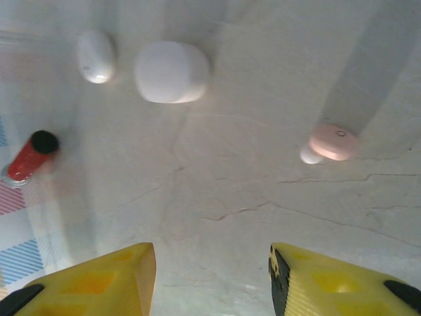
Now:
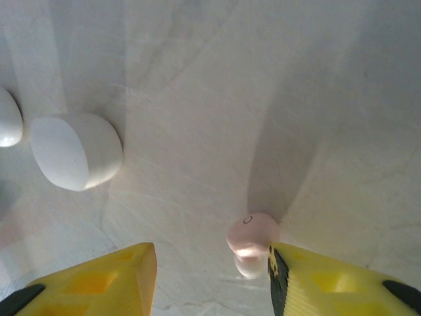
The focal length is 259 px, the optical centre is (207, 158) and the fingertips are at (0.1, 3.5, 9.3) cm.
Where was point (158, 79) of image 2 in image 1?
[255, 14]
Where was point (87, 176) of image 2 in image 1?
[184, 89]
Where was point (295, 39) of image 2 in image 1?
out of view
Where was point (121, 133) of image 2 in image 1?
[212, 62]
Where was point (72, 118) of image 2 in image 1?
[181, 42]
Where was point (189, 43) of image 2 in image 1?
out of view
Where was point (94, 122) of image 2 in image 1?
[193, 50]
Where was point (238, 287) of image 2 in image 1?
[295, 186]
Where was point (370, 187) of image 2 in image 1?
out of view
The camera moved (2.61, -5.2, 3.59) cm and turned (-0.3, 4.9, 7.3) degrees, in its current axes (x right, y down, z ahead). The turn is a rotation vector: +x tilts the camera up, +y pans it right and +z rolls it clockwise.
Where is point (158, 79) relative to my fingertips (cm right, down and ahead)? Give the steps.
Match in image 1: (255, 14)
Lens distortion: small
Corrected for the turn = (255, 14) rotated by (0.3, -4.9, -7.3) degrees = (214, 10)
Disparity in y = 10 − 79 = -69 px
Pixels from centre = 10 − 158 = -148 px
Depth = (focal length × move down − pixels from centre × move ahead) ÷ disparity = (259 × (-5.2) − (-148) × 3.59) ÷ (-69) = (-1346.8 − (-531.32)) ÷ (-69) = -815.48 ÷ (-69) = 11.8 cm
Right of the camera = (x − centre x) × depth ÷ focal length = (158 − 207) × 11.8 ÷ 259 = -2.2 cm
Down from the camera = (y − centre y) × depth ÷ focal length = (79 − 158) × 11.8 ÷ 259 = -3.6 cm
Offset = (right, down, depth) − fingertips = (-2.2, -3.6, 11.8) − (0.1, 3.5, 9.3) = (-2.3, -7.1, 2.5) cm
Is that point where the fingertips would close? no
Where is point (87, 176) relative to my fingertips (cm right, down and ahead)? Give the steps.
Match in image 1: (184, 89)
Lens distortion: small
Corrected for the turn = (184, 89) rotated by (0.3, -4.9, -7.3) degrees = (153, 92)
Disparity in y = 92 − 176 = -84 px
Pixels from centre = 92 − 158 = -66 px
Depth = (focal length × move down − pixels from centre × move ahead) ÷ disparity = (259 × (-5.2) − (-66) × 3.59) ÷ (-84) = (-1346.8 − (-236.94)) ÷ (-84) = -1109.86 ÷ (-84) = 13.2 cm
Right of the camera = (x − centre x) × depth ÷ focal length = (87 − 207) × 13.2 ÷ 259 = -6.1 cm
Down from the camera = (y − centre y) × depth ÷ focal length = (176 − 158) × 13.2 ÷ 259 = 0.9 cm
Offset = (right, down, depth) − fingertips = (-6.1, 0.9, 13.2) − (0.1, 3.5, 9.3) = (-6.2, -2.6, 3.9) cm
Is that point where the fingertips would close? no
